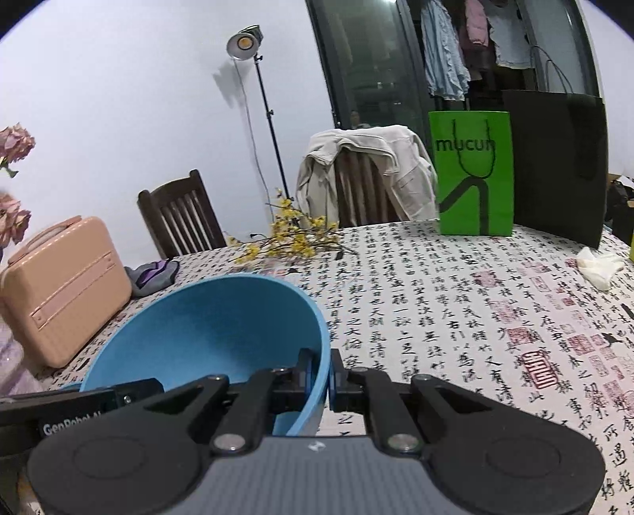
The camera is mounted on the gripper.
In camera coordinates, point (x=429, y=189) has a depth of 1.194 m.
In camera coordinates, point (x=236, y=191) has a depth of 1.681 m.
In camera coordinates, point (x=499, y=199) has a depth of 0.526 m.
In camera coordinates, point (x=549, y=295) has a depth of 0.361 m.
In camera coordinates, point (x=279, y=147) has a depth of 1.702 m.
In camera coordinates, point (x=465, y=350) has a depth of 0.323 m.
